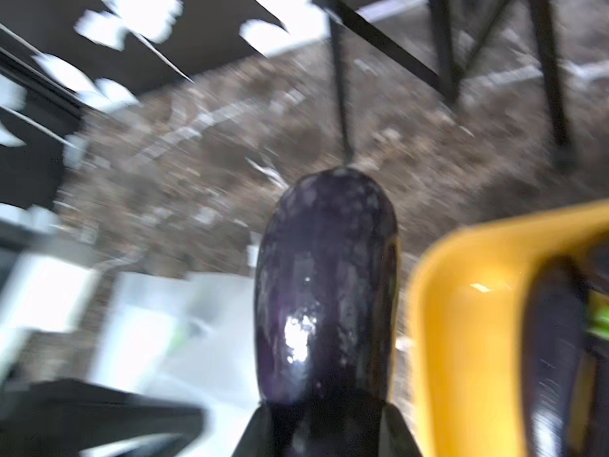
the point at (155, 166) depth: 21.5 inches
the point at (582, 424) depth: 7.0 inches
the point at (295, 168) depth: 15.9 inches
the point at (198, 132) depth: 20.5 inches
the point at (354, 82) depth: 15.9 inches
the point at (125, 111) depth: 25.6 inches
